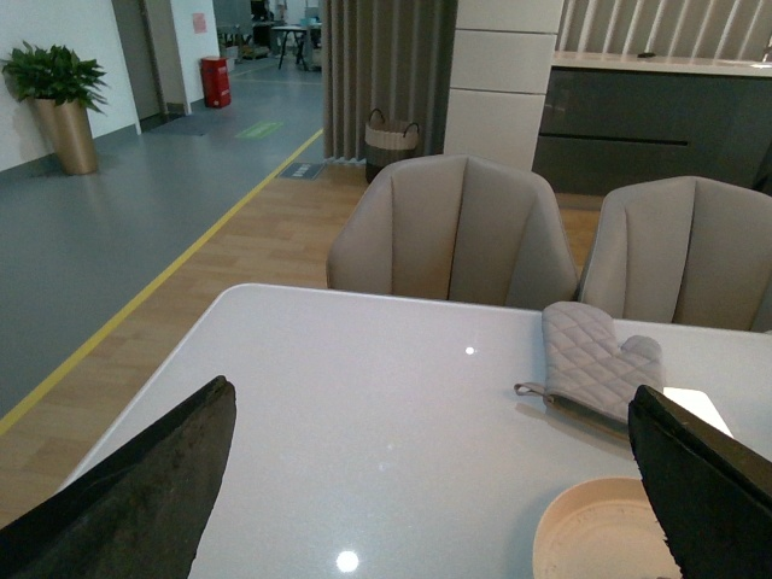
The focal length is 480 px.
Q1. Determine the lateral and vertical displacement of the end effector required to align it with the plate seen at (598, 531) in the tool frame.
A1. It's 0.184 m right and 0.330 m down.

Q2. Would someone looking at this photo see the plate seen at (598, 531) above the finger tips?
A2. No.

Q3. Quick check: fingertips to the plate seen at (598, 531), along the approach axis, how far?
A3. Around 0.189 m to go.

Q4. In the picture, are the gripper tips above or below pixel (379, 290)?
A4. In the picture, the gripper tips are below pixel (379, 290).

